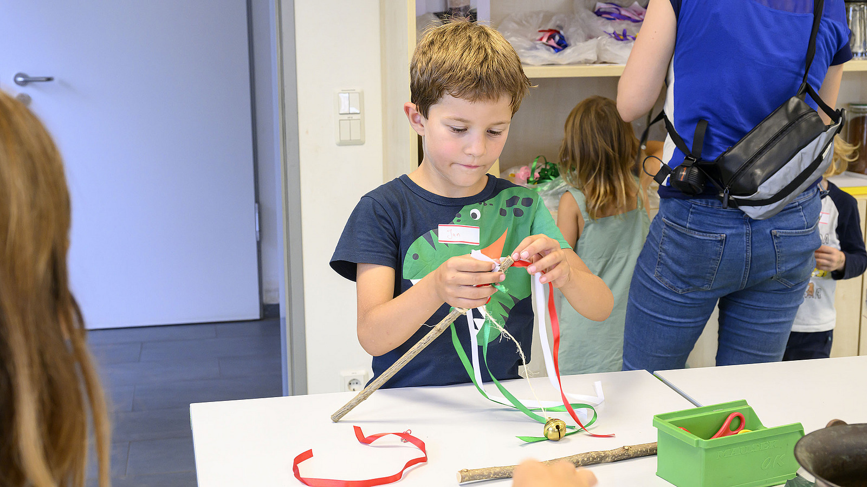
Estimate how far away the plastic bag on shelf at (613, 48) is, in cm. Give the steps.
Opposite edges: (597, 44), (633, 44)
Actual size ≈ 11.8 cm
Size in the image = 633 − 597 = 36 px
Focal length ≈ 720 px
Distance from the camera = focal length × actual size ÷ size in the image = 720 × 11.8 ÷ 36 = 236.0 cm
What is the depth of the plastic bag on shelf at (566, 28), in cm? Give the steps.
Opposite edges: (508, 41), (596, 38)
Actual size ≈ 29.2 cm
Size in the image = √((596 − 508)² + (41 − 38)²) = 88 px
Distance from the camera = focal length × actual size ÷ size in the image = 720 × 29.2 ÷ 88 = 238.9 cm
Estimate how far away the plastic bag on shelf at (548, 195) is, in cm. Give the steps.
Opposite edges: (530, 184), (553, 211)
Actual size ≈ 11.6 cm
Size in the image = √((553 − 530)² + (211 − 184)²) = 35 px
Distance from the camera = focal length × actual size ÷ size in the image = 720 × 11.6 ÷ 35 = 238.6 cm
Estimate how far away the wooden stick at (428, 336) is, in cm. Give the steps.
Opposite edges: (334, 421), (512, 260)
Actual size ≈ 36.0 cm
Size in the image = √((512 − 334)² + (421 − 260)²) = 240 px
Distance from the camera = focal length × actual size ÷ size in the image = 720 × 36.0 ÷ 240 = 108.0 cm
